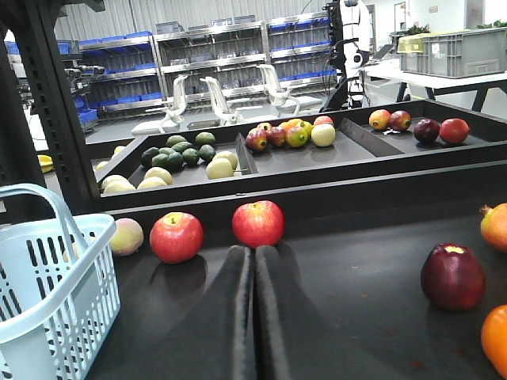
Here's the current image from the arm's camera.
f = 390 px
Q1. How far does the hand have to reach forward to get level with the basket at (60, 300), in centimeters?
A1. Looks like 23.5 centimeters.

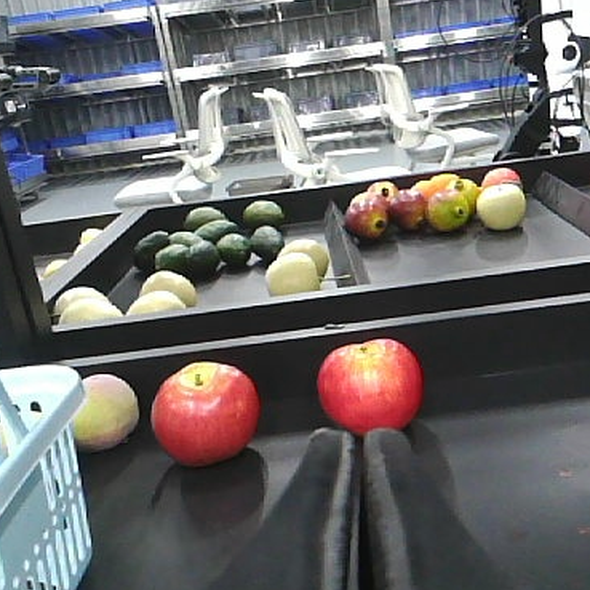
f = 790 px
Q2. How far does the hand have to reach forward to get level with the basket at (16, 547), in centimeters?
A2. Looks like 29.6 centimeters.

